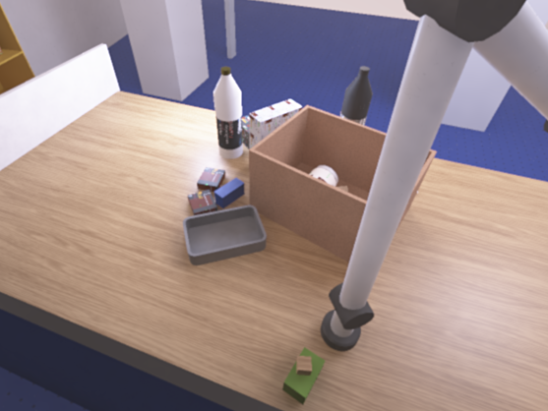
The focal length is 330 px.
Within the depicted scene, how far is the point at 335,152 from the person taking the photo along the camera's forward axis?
107.6 cm

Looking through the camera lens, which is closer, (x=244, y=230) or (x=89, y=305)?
(x=89, y=305)

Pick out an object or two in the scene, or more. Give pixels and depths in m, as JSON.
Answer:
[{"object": "bottle", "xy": [228, 116], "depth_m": 1.069}, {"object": "block", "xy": [300, 381], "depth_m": 0.638}]

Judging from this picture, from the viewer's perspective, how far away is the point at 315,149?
1118 millimetres

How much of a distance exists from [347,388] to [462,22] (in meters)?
0.663

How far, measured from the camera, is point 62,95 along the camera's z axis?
1249 mm

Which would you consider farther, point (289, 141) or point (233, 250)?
point (289, 141)

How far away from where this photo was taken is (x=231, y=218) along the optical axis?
0.979 meters

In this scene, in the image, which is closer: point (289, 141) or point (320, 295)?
point (320, 295)

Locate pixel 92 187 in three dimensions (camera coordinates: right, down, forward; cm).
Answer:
(-59.0, -6.0, 105.7)

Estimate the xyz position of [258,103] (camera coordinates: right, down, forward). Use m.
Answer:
(-0.133, -0.855, 2.758)

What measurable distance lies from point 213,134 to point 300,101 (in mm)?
1689

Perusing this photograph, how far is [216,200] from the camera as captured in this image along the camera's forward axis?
3.325ft

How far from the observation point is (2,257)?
0.855 metres

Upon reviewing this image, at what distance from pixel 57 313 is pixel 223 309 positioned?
38.7 cm

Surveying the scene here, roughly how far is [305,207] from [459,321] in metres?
0.449

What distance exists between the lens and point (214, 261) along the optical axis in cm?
87.5

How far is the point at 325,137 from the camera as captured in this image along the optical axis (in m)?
1.064
